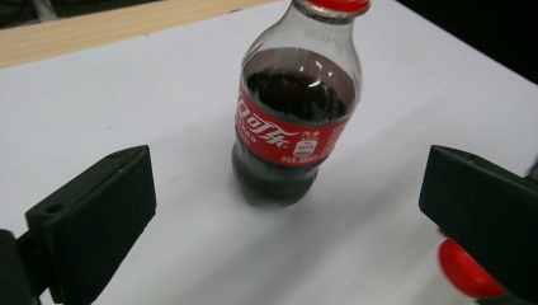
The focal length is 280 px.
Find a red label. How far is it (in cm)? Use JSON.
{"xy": [286, 142], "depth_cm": 14.2}
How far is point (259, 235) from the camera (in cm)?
19.0
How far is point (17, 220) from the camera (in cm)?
17.0
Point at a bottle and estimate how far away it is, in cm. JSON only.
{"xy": [300, 83], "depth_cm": 12.9}
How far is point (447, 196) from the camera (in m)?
0.085
